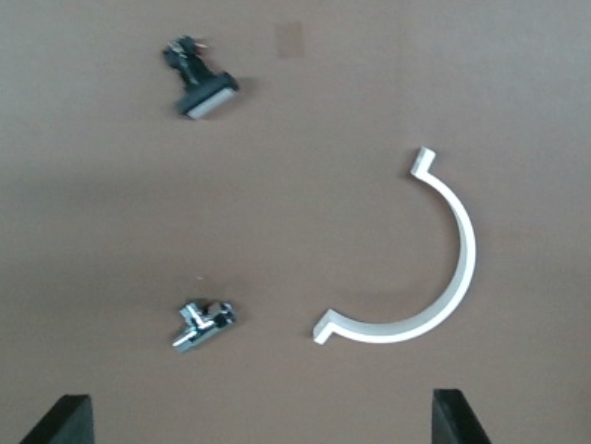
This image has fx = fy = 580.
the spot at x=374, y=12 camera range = 0.473 m
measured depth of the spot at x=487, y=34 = 0.474 m
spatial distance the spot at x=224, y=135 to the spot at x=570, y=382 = 0.388 m
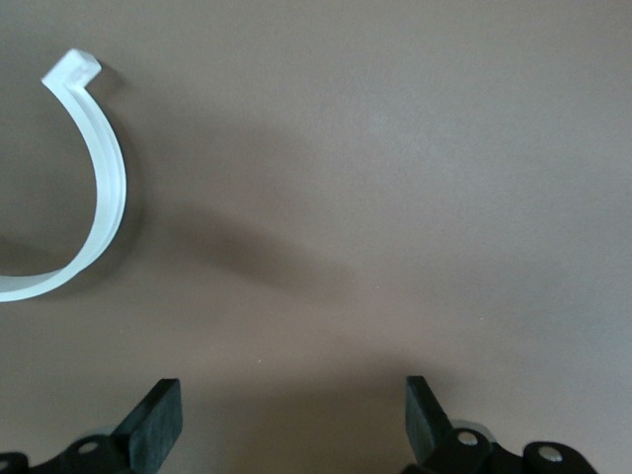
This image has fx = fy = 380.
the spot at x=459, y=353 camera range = 0.305 m
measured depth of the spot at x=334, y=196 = 0.261 m
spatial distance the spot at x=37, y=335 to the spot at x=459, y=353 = 0.317 m
